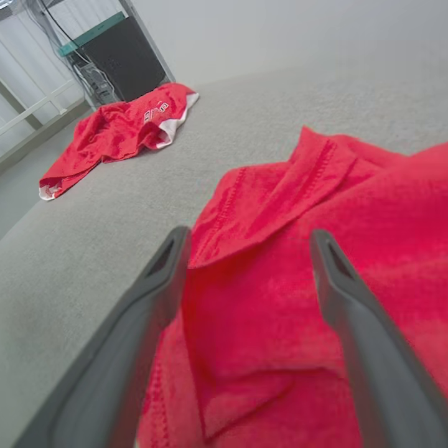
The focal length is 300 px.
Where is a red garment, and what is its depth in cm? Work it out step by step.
Location: (127, 126)
Edge pixels: (54, 163), (198, 96)
Span in pixels = sqrt((198 - 54)^2 + (163 - 96)^2) = 159 px
Physical span: about 24.6 cm
Distance = focal length * physical span / span in pixels = 300 * 24.6 / 159 = 46.4 cm
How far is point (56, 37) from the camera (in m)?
1.720
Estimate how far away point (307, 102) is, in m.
0.297
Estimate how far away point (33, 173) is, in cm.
214.1
